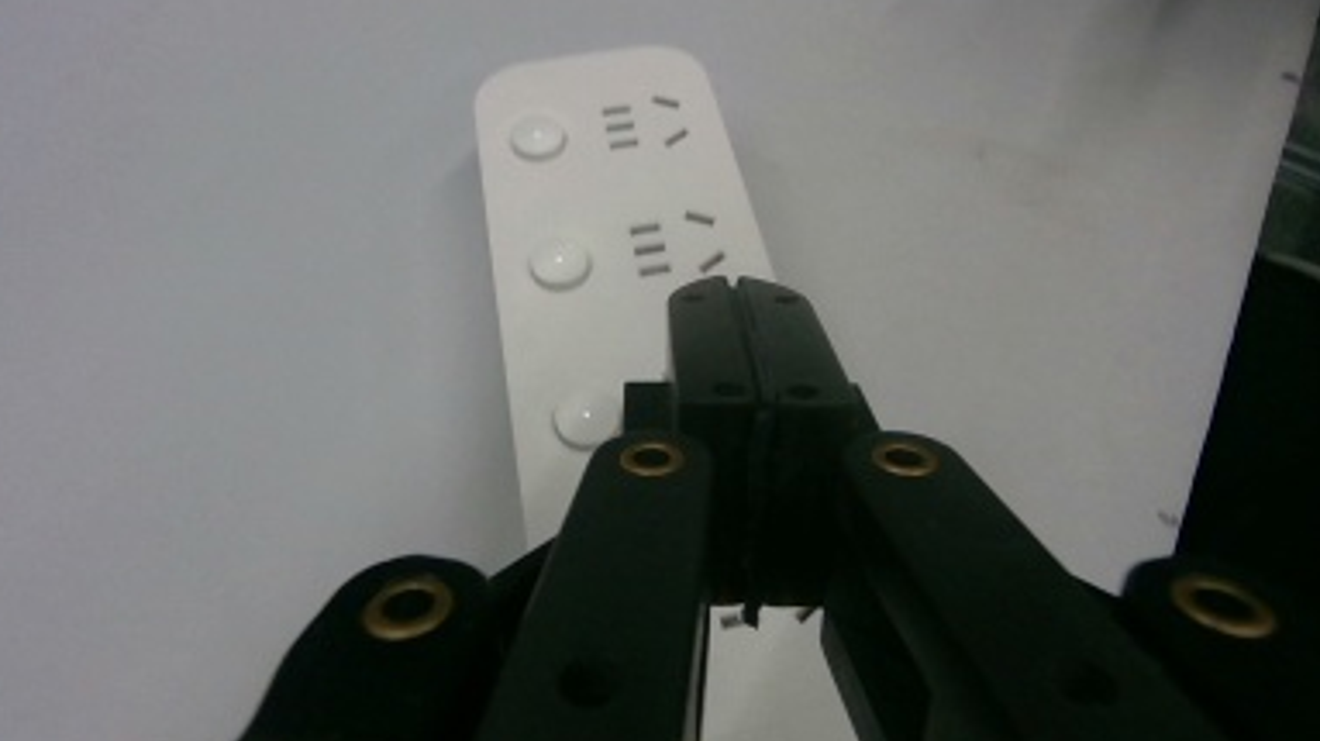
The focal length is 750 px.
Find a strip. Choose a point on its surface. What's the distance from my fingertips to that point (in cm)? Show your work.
Where the fingertips would meet: at (745, 389), depth ≈ 11.2 cm
Strip: at (577, 184), depth ≈ 19.7 cm
Forward = object depth − fingertip depth = 19.7 − 11.2 = 8.5 cm
Right of the fingertips ≈ -3.7 cm
Down from the fingertips ≈ -5.2 cm
Distance = √(forward² + right² + down²) = √(8.5² + (-3.7)² + (-5.2)²) = 10.6 cm
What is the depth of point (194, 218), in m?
0.233
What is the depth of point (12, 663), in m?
0.170
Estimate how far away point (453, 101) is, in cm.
25.8
